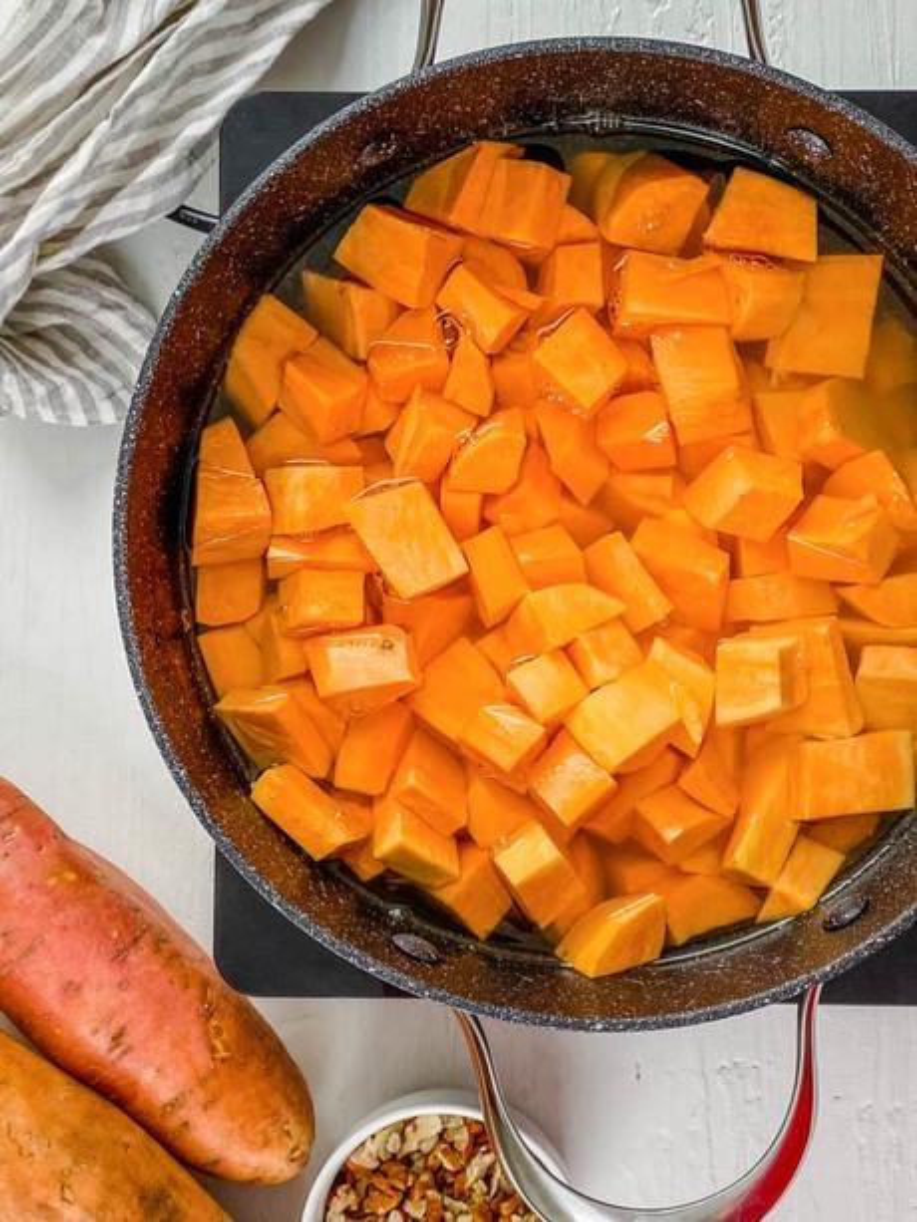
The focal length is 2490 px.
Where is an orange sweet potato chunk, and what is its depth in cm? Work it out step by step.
Position in the image: (228, 501)
Opposite edges: (222, 421), (232, 561)
Size in pixels = √((232 - 222)² + (561 - 421)²) = 140 px
Actual size ≈ 4.1 cm
Depth = focal length × actual size / size in pixels = 2490 × 4.1 / 140 = 72.9 cm
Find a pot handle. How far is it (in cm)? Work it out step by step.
Position in the image: (696, 1211)
Opposite edges: (497, 1147), (808, 1143)
Size in pixels = √((808 - 497)² + (1147 - 1143)²) = 311 px
Actual size ≈ 8.9 cm
Depth = focal length × actual size / size in pixels = 2490 × 8.9 / 311 = 71.3 cm
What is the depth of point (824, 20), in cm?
80.8
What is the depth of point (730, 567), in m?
0.723
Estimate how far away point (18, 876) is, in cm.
77.4
